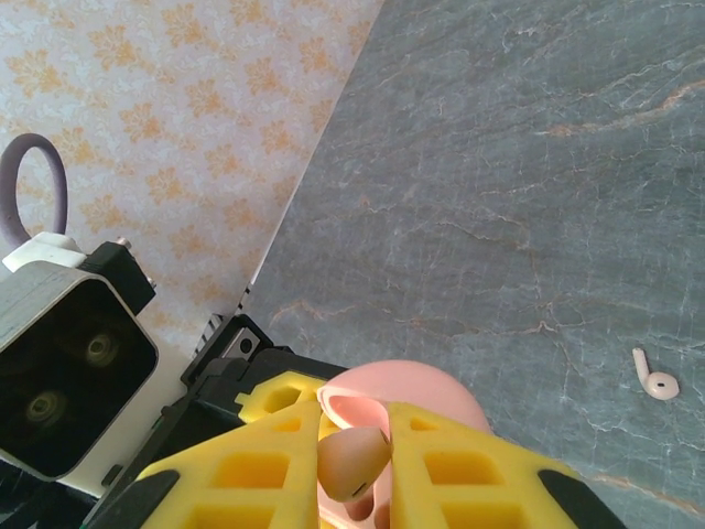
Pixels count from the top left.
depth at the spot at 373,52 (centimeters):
61.4
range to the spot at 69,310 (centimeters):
10.4
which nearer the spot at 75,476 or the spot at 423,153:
spot at 75,476
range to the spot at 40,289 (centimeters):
10.4
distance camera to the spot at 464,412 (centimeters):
9.7
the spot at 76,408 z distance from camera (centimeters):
11.0
